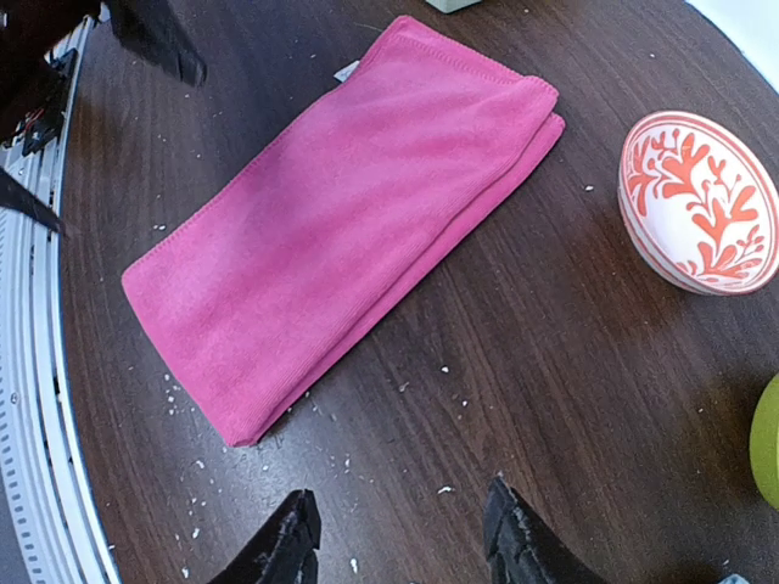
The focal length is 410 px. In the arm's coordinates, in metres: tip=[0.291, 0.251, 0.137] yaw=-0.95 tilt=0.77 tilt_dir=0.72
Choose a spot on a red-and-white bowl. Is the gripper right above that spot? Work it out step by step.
Red-and-white bowl: at (699, 200)
Where the gripper would land: (423, 469)
Error right in the image ≈ 0.190 m
Error up in the image ≈ 0.147 m
Image right, in the arm's axes = (cos(yaw), sin(yaw)) = (cos(-0.95), sin(-0.95)) = (0.582, -0.813)
Image up, in the arm's axes = (-sin(yaw), cos(yaw)) = (0.813, 0.582)
Move = error right × image right + error up × image up = 0.190 × (0.582, -0.813) + 0.147 × (0.813, 0.582) = (0.230, -0.069) m
New position = tip + move = (0.291, 0.251) + (0.230, -0.069) = (0.521, 0.182) m
Length of the move = √(0.230² + (-0.069)²) = 0.240 m
Lined up (within 0.02 m)? 0.240 ≥ 0.02, so no
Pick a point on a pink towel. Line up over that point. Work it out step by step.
Pink towel: at (280, 274)
Where the gripper would land: (423, 469)
Error right in the image ≈ -0.081 m
Error up in the image ≈ 0.112 m
Image right, in the arm's axes = (cos(yaw), sin(yaw)) = (cos(-0.95), sin(-0.95)) = (0.582, -0.813)
Image up, in the arm's axes = (-sin(yaw), cos(yaw)) = (0.813, 0.582)
Move = error right × image right + error up × image up = -0.081 × (0.582, -0.813) + 0.112 × (0.813, 0.582) = (0.044, 0.131) m
New position = tip + move = (0.291, 0.251) + (0.044, 0.131) = (0.335, 0.382) m
Length of the move = √(0.044² + 0.131²) = 0.138 m
Lined up already (within 0.02 m)? 0.138 ≥ 0.02, so no
